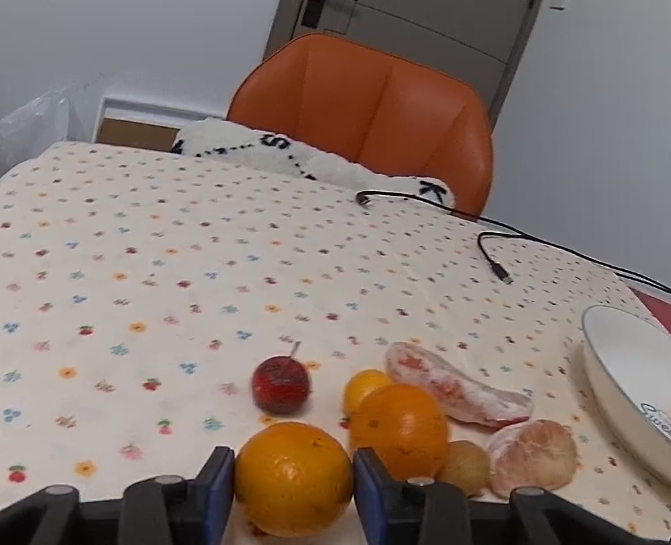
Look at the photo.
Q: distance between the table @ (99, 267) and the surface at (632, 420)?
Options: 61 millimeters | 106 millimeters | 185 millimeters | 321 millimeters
321 millimeters
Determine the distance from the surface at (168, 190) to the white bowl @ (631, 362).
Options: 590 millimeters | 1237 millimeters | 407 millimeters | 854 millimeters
407 millimeters
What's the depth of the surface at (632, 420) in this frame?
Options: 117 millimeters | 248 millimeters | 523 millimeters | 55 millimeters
248 millimeters
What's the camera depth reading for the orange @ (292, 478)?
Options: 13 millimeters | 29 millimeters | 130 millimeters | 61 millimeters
130 millimeters
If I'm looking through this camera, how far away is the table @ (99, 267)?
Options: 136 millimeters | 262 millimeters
262 millimeters
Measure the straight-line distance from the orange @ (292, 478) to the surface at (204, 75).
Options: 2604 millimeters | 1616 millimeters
1616 millimeters
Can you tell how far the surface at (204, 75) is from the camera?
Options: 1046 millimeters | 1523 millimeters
1523 millimeters
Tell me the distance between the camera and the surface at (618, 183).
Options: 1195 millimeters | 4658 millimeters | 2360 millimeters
1195 millimeters
